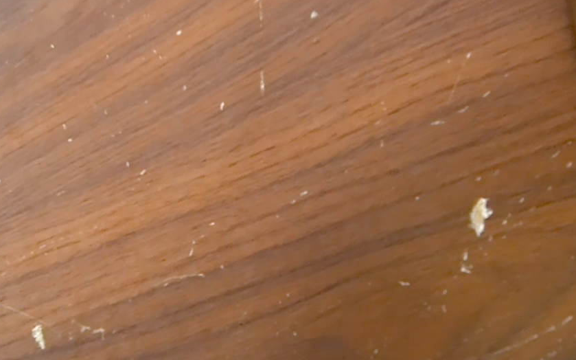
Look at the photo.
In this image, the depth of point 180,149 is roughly 7 inches.
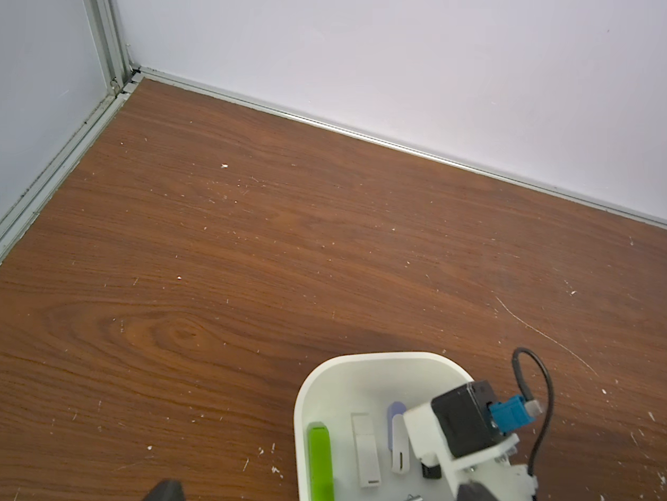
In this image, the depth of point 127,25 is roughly 21 inches.
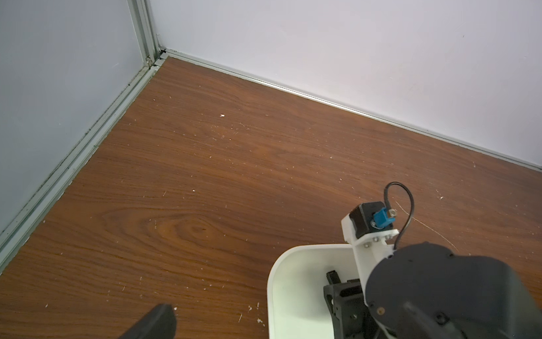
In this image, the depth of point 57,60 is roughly 14 inches.
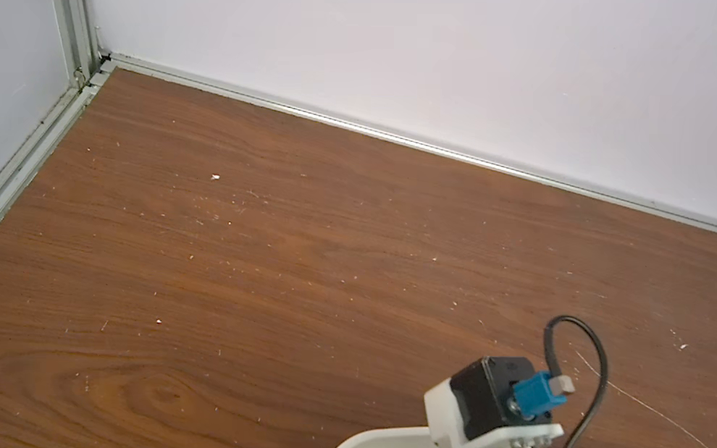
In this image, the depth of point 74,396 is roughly 12 inches.
